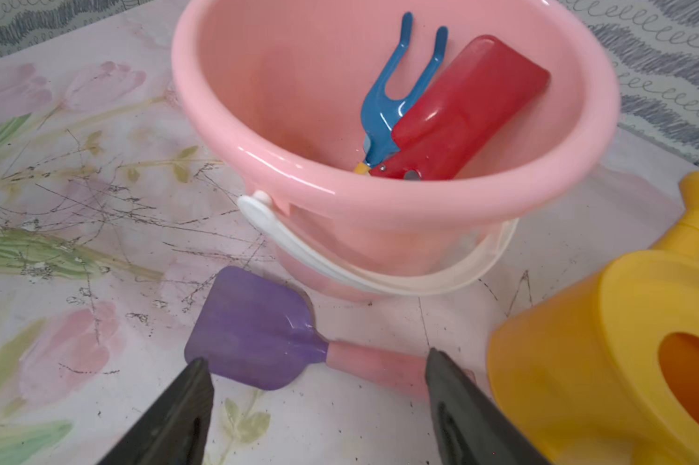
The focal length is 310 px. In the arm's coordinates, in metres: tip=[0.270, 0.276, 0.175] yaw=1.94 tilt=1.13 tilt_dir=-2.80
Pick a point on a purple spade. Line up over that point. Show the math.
Purple spade: pixel (256, 337)
Going straight down, the gripper lands at: (305, 422)
Gap right in the image: about -0.040 m
Gap up in the image: about 0.050 m
Image right, in the arm's axes = (cos(yaw), sin(yaw)) = (cos(1.94), sin(1.94)) = (-0.361, 0.933)
Image up, in the arm's axes = (-sin(yaw), cos(yaw)) = (-0.933, -0.361)
Move = gap right * image right + gap up * image up = -0.040 * (-0.361, 0.933) + 0.050 * (-0.933, -0.361) = (-0.032, -0.055) m
Target = tip + move = (0.270, 0.276) + (-0.032, -0.055) = (0.238, 0.221) m
Length of the move = sqrt((-0.032)^2 + (-0.055)^2) = 0.064 m
Already lined up (within 0.02 m)? 0.064 >= 0.02, so no
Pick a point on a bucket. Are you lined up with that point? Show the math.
Bucket: pixel (287, 33)
Going straight down, the gripper lands at: (305, 422)
Gap right in the image: about -0.024 m
Gap up in the image: about 0.217 m
Image right, in the arm's axes = (cos(yaw), sin(yaw)) = (cos(1.94), sin(1.94)) = (-0.361, 0.933)
Image up, in the arm's axes = (-sin(yaw), cos(yaw)) = (-0.933, -0.361)
Move = gap right * image right + gap up * image up = -0.024 * (-0.361, 0.933) + 0.217 * (-0.933, -0.361) = (-0.194, -0.101) m
Target = tip + move = (0.270, 0.276) + (-0.194, -0.101) = (0.076, 0.175) m
Length of the move = sqrt((-0.194)^2 + (-0.101)^2) = 0.219 m
Lined up (within 0.02 m)? 0.219 >= 0.02, so no
